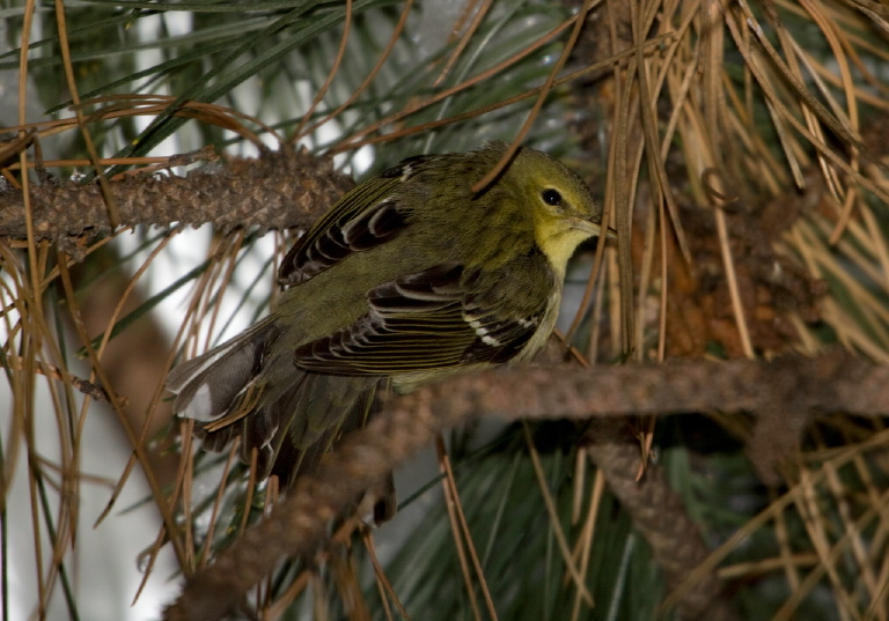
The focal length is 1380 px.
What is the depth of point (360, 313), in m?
0.336
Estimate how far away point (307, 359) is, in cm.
32.4
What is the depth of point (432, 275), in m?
0.339
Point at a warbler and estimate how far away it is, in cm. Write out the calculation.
Position in the image: (392, 302)
Edges: (198, 434), (577, 177)
Size in pixels = √((577 − 198)² + (434 − 177)²) = 458 px
Actual size ≈ 11.3 cm
Depth = focal length × actual size / size in pixels = 1380 × 11.3 / 458 = 34.0 cm
